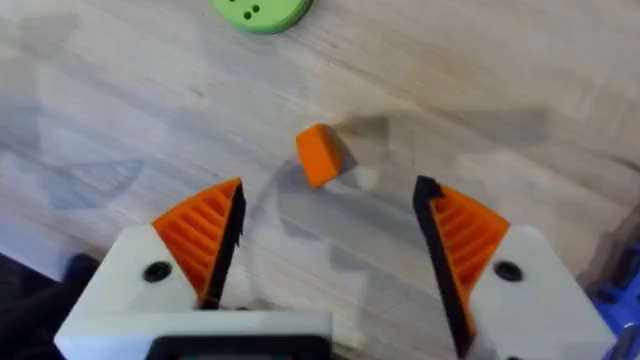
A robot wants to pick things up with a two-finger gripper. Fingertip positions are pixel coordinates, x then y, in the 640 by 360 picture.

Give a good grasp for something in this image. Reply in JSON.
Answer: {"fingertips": [[293, 167], [341, 138]]}

